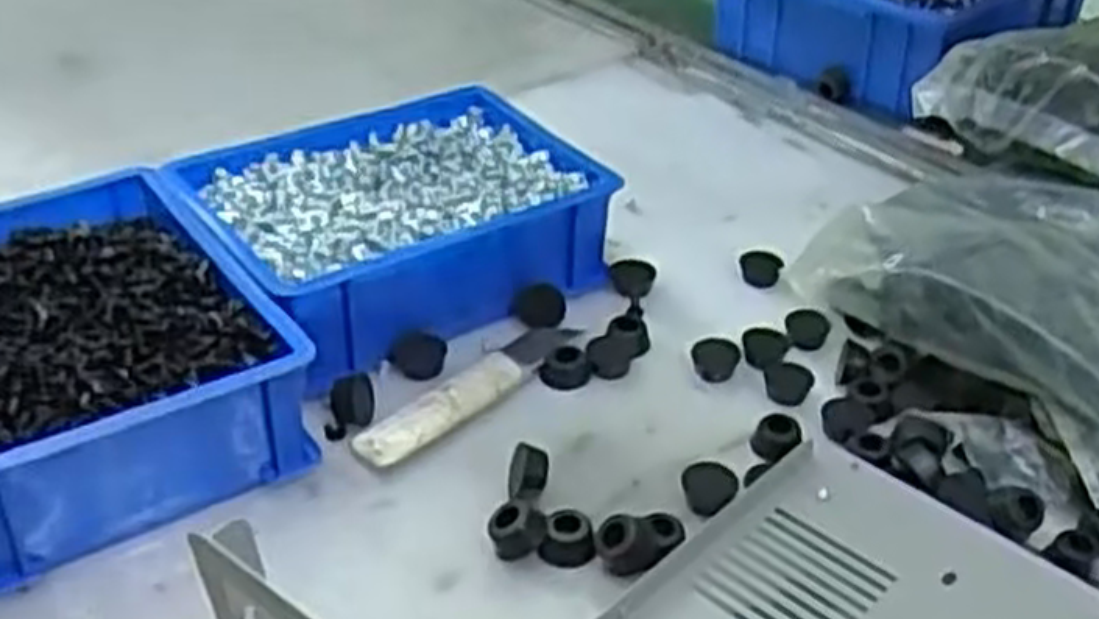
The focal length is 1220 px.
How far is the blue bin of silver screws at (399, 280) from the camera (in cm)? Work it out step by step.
Opposite edges: (166, 166), (620, 187)
True size ≈ 24.1 cm
Size in the image = √((620 − 166)² + (187 − 166)²) = 454 px
Distance = focal length × true size / size in the image = 1220 × 24.1 / 454 = 64.8 cm
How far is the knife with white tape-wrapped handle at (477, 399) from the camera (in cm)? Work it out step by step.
Opposite edges: (360, 460), (573, 329)
True size ≈ 11.9 cm
Size in the image = √((573 − 360)² + (460 − 329)²) = 250 px
Distance = focal length × true size / size in the image = 1220 × 11.9 / 250 = 58.1 cm
